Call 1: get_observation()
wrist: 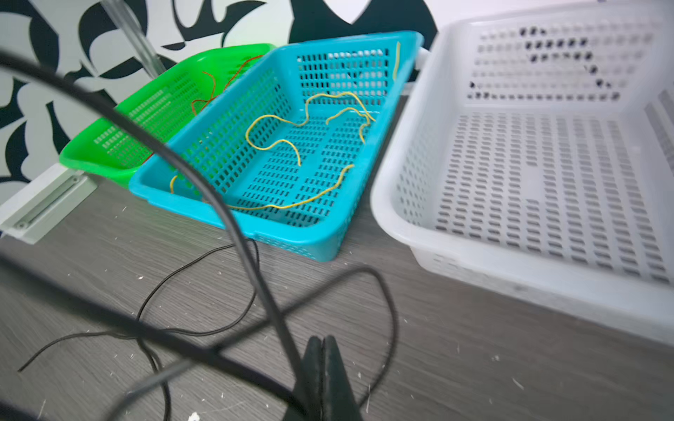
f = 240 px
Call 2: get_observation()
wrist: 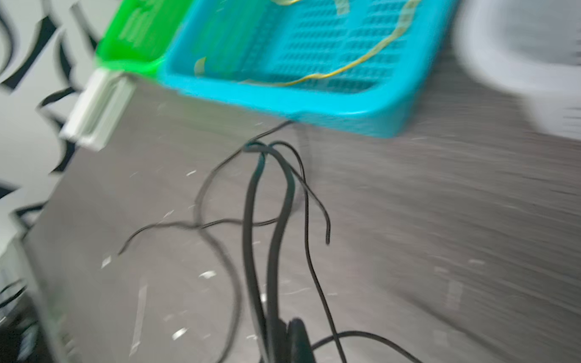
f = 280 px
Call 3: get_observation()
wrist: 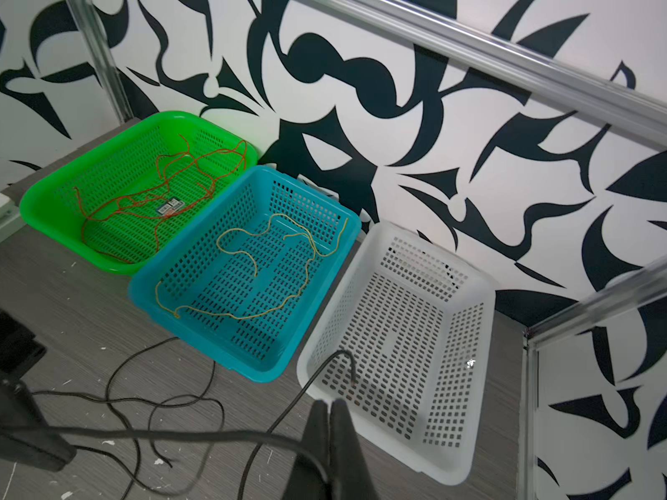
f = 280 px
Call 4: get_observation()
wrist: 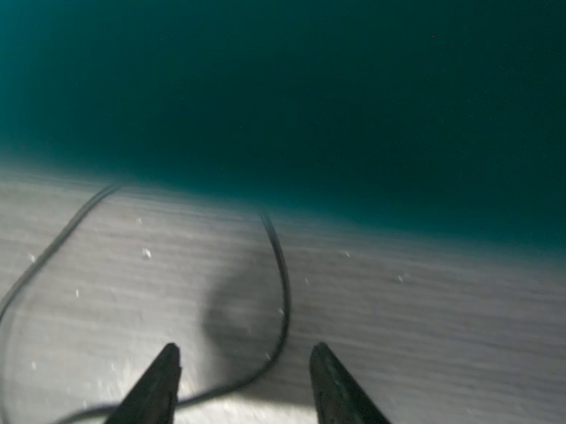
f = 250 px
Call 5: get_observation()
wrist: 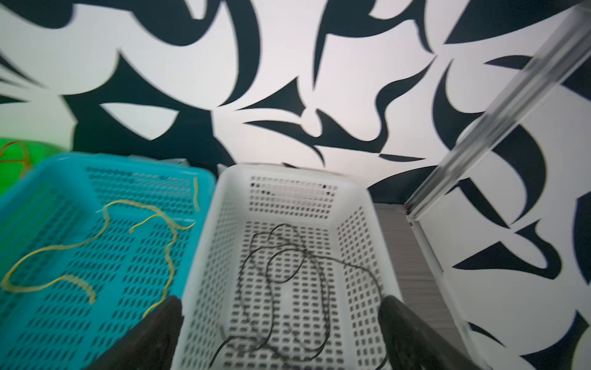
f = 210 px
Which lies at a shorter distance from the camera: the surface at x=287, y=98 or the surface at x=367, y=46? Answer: The surface at x=367, y=46.
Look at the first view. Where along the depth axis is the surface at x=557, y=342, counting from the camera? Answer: About 7.1 inches.
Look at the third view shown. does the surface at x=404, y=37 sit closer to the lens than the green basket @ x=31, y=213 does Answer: Yes.
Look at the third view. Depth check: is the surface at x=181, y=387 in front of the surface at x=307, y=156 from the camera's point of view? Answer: Yes.
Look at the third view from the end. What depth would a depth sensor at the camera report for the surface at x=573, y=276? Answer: About 21.2 inches.
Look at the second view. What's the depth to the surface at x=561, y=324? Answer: About 6.3 inches.
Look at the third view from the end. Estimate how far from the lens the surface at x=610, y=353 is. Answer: About 19.4 inches.
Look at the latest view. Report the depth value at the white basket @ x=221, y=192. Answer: About 12.8 inches.
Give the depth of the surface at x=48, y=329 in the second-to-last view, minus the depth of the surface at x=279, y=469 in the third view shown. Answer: -12.2 inches.
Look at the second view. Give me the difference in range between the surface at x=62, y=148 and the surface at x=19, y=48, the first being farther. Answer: About 3.6 inches.
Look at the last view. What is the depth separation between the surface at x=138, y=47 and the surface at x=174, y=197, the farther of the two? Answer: About 3.5 inches.
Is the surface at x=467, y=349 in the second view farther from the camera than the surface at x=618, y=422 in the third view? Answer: No.
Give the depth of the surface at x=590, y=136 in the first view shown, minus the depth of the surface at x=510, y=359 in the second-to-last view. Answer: 6.6 inches.
